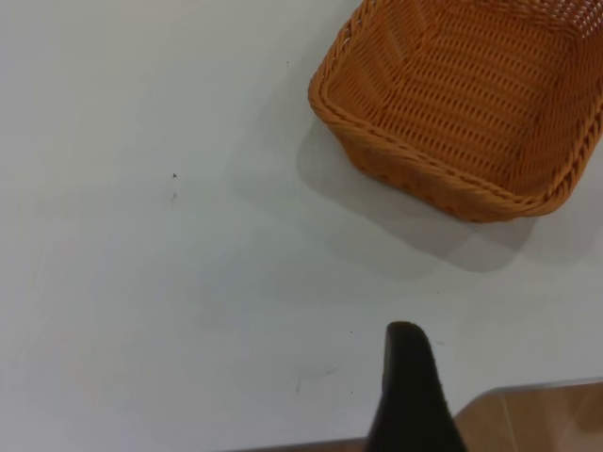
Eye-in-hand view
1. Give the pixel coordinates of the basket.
(414, 155)
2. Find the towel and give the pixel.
Not in frame
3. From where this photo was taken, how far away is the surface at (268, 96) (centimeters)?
54.0 cm
